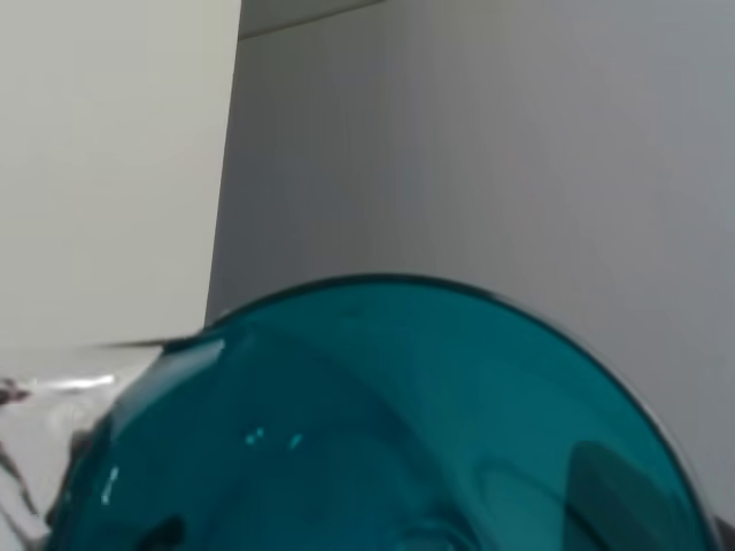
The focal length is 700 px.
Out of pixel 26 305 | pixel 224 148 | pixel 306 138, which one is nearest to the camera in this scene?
pixel 26 305

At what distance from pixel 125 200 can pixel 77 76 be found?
0.046 m

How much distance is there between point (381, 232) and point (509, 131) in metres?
0.093

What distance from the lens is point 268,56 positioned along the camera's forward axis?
1.555ft

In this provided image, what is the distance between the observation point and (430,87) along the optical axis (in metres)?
0.415

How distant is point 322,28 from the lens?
456 millimetres

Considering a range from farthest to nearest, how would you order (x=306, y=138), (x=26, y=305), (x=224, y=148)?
(x=306, y=138) > (x=224, y=148) > (x=26, y=305)

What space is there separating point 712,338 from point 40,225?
290 millimetres

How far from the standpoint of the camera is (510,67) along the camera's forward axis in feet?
1.291

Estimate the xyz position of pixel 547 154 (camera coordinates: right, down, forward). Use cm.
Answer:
(9.5, -6.6, 37.7)

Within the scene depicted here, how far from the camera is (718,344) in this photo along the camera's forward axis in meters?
0.330

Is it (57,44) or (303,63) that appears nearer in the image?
(57,44)

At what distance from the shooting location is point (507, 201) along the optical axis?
1.262ft

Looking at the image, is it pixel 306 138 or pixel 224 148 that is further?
pixel 306 138

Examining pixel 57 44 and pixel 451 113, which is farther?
pixel 451 113

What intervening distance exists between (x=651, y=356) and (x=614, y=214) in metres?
0.073

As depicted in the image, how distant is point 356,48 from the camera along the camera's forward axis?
1.448 feet

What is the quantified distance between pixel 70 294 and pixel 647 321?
0.260 metres

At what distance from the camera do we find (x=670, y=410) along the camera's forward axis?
0.336 m

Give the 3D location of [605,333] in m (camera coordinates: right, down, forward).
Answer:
(0.118, 0.028, 0.353)

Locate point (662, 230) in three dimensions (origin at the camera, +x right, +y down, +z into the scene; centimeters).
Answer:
(14.3, -2.3, 34.7)

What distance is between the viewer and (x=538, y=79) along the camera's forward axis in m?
0.385

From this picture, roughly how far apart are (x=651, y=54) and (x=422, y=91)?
12.6 cm
